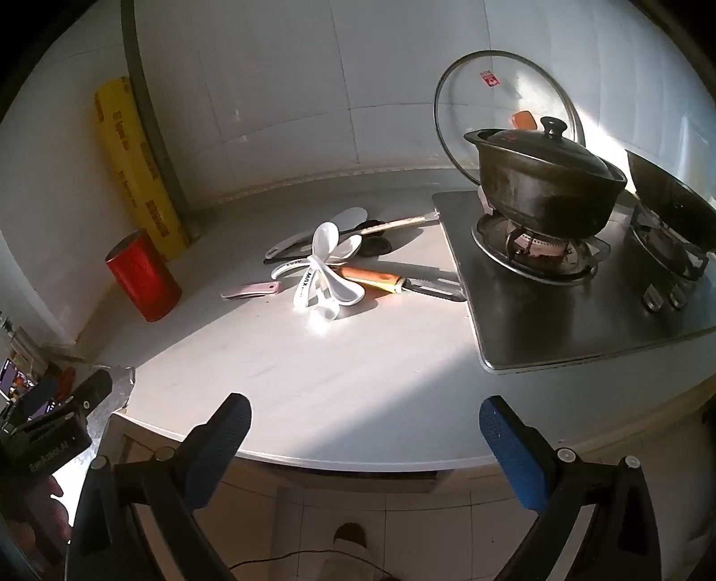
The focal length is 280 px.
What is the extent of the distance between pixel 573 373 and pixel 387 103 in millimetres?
538

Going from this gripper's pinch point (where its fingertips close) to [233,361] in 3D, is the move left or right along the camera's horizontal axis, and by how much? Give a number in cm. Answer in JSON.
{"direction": "left", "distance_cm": 15.4}

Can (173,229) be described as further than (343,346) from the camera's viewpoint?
Yes

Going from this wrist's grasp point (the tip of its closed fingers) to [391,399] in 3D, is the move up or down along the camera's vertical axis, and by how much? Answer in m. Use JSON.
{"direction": "down", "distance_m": 0.045}

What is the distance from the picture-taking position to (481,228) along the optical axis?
39.0 centimetres

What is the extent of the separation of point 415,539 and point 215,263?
98.3cm

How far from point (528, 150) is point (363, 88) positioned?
359 millimetres

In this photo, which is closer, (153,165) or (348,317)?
(348,317)

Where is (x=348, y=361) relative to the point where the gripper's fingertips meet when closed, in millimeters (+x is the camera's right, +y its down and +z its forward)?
(-16, 16, 148)

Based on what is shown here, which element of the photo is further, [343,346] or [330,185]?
[330,185]

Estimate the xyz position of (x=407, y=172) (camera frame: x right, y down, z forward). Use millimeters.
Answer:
(94, -288, 524)

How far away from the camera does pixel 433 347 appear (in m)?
0.273

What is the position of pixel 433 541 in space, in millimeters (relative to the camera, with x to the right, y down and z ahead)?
(236, 773, 656)

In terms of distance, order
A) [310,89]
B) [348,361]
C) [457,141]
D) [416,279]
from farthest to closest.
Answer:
1. [457,141]
2. [310,89]
3. [416,279]
4. [348,361]

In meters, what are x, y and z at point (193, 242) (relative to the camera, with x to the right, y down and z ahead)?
(-0.383, -0.153, 0.524)

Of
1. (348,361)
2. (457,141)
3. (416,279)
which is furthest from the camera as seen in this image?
(457,141)

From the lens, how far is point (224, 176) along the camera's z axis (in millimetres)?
529

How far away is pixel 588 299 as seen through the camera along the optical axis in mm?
264

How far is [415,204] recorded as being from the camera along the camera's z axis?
0.505 meters

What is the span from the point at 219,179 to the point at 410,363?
0.594 meters

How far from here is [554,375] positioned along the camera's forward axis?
0.717ft

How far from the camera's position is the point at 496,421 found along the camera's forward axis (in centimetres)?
9.1

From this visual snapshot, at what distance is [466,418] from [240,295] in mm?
331

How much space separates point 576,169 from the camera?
188mm

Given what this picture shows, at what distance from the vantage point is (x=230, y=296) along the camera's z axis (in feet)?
1.220

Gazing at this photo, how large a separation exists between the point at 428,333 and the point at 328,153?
438mm

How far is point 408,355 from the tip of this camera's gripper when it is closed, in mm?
149
